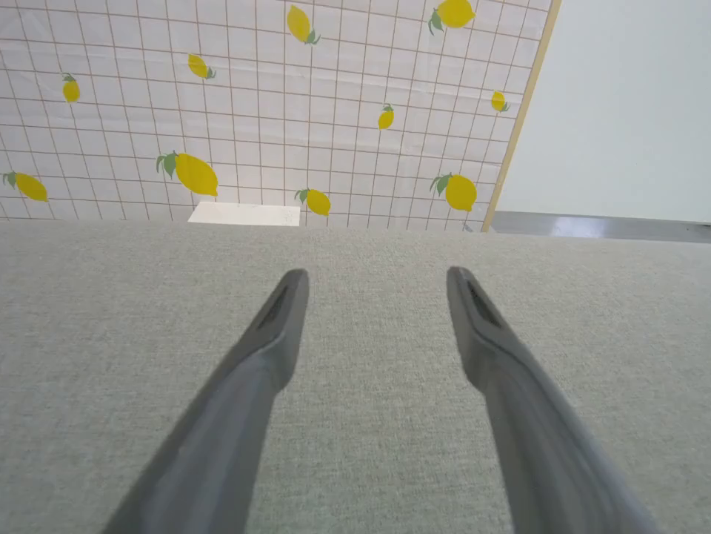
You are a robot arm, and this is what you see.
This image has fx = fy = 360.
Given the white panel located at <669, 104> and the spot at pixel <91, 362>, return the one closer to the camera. the spot at pixel <91, 362>
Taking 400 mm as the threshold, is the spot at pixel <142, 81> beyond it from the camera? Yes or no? yes
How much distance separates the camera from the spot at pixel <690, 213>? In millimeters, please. 1186 mm
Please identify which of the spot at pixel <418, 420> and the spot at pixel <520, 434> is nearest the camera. the spot at pixel <520, 434>
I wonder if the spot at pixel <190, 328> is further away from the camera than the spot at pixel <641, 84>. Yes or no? no
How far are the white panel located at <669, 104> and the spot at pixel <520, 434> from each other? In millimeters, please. 1317 mm
